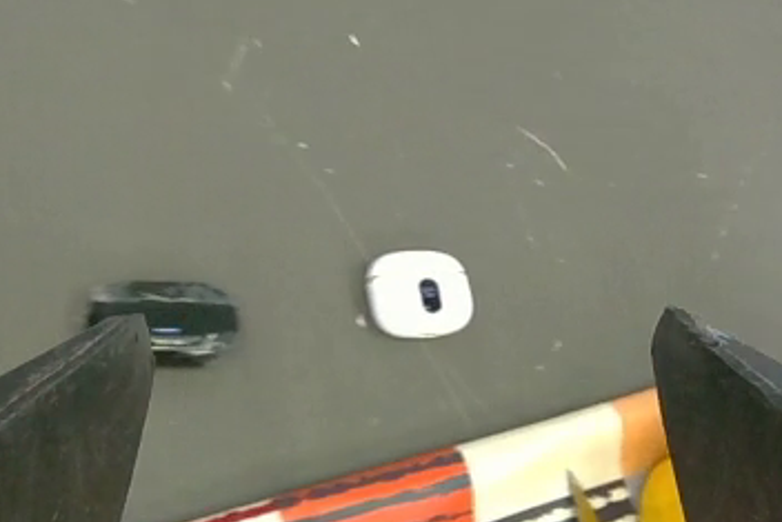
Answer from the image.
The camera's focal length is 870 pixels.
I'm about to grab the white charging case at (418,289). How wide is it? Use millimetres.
Roughly 55mm.
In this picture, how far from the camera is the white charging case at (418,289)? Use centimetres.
Roughly 44cm.
